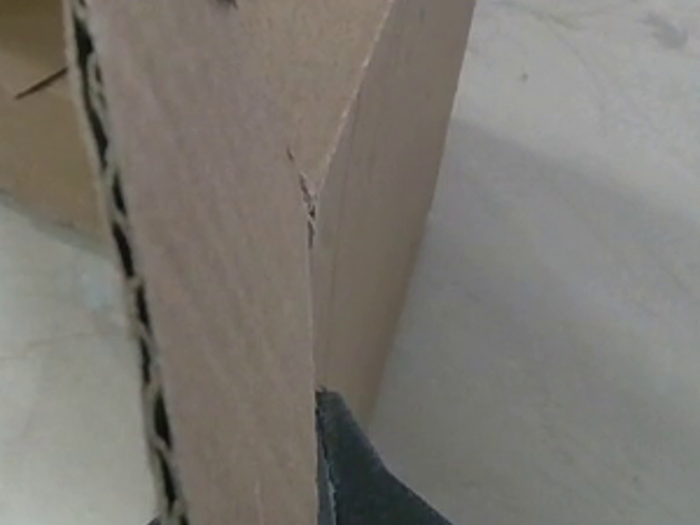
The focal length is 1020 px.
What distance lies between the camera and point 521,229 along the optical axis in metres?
0.409

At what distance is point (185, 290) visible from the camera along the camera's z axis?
70 mm

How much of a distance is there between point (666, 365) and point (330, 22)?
30.9cm

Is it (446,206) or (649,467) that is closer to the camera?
(649,467)

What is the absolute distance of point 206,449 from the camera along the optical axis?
0.224ft

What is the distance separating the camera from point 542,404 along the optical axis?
14.60 inches

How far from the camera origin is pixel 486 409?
368mm

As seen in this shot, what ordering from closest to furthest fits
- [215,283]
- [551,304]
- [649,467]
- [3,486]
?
[215,283], [3,486], [649,467], [551,304]

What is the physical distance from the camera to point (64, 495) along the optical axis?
33.9 cm

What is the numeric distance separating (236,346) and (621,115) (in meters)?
0.396

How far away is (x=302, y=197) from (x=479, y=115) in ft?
1.159

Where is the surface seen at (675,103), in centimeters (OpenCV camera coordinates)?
(14.4, -7.1, 45.1)

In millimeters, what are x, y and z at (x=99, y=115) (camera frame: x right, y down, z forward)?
(-16, -9, 64)

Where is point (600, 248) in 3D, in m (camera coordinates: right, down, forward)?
(0.099, -0.006, 0.408)

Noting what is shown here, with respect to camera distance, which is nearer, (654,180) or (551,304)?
(551,304)

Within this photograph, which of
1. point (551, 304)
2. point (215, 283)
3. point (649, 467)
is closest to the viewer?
point (215, 283)

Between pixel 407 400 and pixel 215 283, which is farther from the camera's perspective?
pixel 407 400

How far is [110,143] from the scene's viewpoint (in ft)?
0.211

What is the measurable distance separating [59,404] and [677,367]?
8.87 inches

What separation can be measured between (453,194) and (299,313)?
330 mm

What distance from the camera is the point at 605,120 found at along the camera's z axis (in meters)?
0.442

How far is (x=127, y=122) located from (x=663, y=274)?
36.5cm

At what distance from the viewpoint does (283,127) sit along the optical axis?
0.095m
